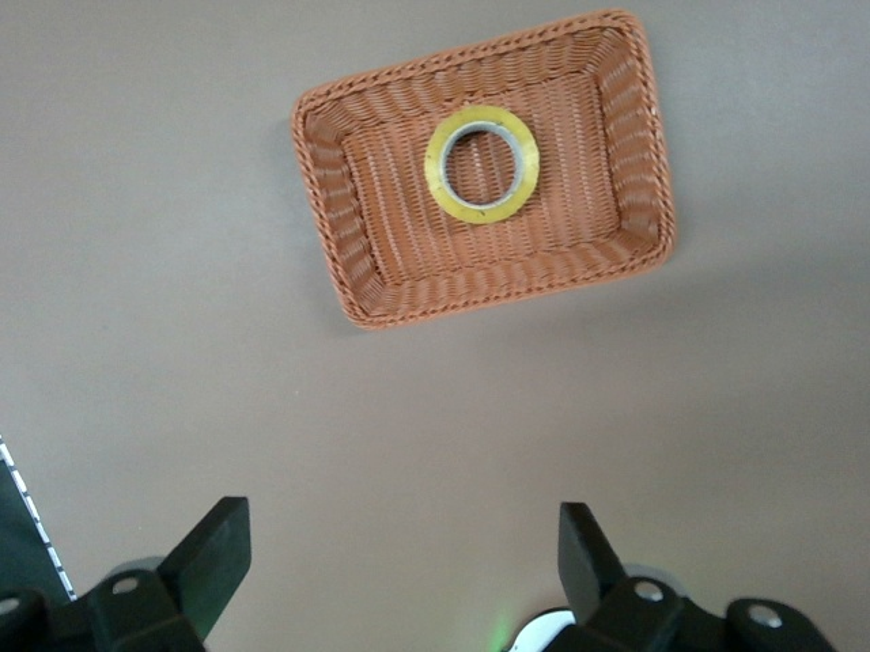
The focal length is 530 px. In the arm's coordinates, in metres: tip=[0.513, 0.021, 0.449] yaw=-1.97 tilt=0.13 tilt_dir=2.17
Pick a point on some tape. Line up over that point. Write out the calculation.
Tape: at (496, 121)
Spot straight below the gripper: (457, 309)
Offset right in the picture ≈ 0.042 m
Offset up in the picture ≈ 0.193 m
Picture right, in the arm's axes = (cos(yaw), sin(yaw)) = (cos(-1.97), sin(-1.97)) = (-0.389, -0.921)
Picture up, in the arm's axes = (-sin(yaw), cos(yaw)) = (0.921, -0.389)
Move = offset right · picture right + offset up · picture up = 0.042 · (-0.389, -0.921) + 0.193 · (0.921, -0.389) = (0.161, -0.114) m
Goal = tip + move = (0.513, 0.021) + (0.161, -0.114) = (0.674, -0.093) m
Length of the move = √(0.161² + (-0.114)²) = 0.197 m
Lined up before moving (within 0.02 m)? 0.197 ≥ 0.02, so no
